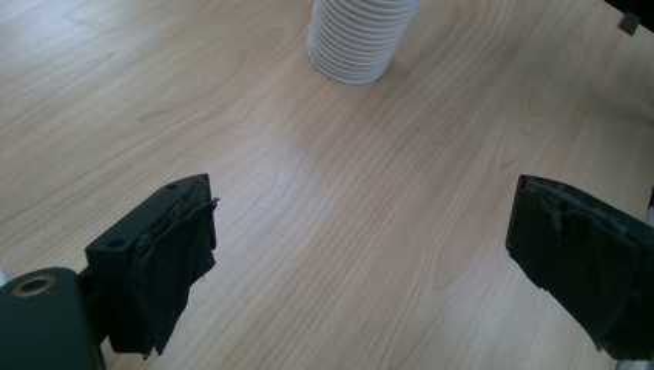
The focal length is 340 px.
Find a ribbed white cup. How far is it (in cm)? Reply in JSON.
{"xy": [357, 30], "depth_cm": 23.4}
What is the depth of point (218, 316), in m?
0.19
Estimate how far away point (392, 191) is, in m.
0.24
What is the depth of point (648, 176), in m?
0.31
